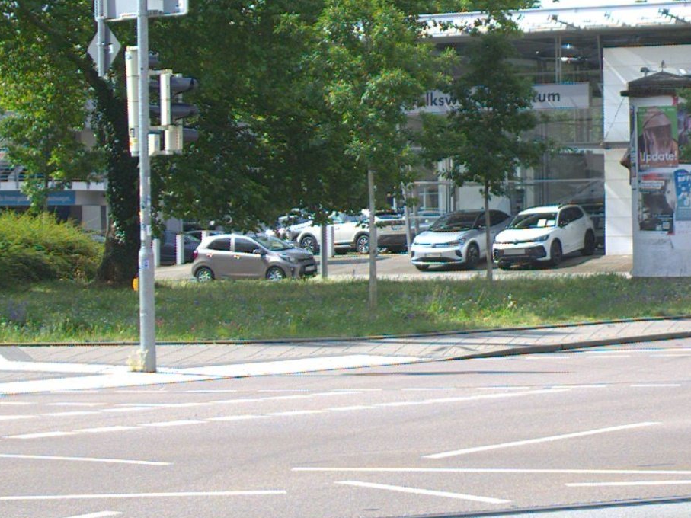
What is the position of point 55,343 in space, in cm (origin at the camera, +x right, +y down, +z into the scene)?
(-344, 99, 3103)

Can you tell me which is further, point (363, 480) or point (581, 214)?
point (581, 214)

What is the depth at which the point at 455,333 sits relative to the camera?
33372 millimetres

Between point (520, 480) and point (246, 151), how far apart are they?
41.8 m

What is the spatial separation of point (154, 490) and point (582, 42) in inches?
2574

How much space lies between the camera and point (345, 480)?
14852 mm

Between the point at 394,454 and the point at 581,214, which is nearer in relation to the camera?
the point at 394,454

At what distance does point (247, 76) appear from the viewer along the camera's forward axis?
167 feet

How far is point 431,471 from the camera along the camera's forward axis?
1525cm

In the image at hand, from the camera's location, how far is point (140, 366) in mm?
28249

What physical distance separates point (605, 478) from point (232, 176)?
4031cm

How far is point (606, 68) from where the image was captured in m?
79.4

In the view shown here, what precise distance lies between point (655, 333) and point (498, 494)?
1969 cm

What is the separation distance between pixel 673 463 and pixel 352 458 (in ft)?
6.57

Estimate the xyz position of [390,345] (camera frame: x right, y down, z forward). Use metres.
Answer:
(0.55, 1.05, 31.87)

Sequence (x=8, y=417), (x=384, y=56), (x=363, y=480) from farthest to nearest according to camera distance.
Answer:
(x=384, y=56), (x=8, y=417), (x=363, y=480)

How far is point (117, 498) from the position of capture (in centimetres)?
1408

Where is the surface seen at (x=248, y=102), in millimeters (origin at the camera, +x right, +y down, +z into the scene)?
(-2078, -3344, 56195)

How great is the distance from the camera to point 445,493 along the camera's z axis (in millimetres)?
14122

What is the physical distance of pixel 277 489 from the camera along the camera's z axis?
47.4 ft

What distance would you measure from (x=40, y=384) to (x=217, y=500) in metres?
12.2

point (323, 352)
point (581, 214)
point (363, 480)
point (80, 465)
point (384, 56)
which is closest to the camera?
point (363, 480)
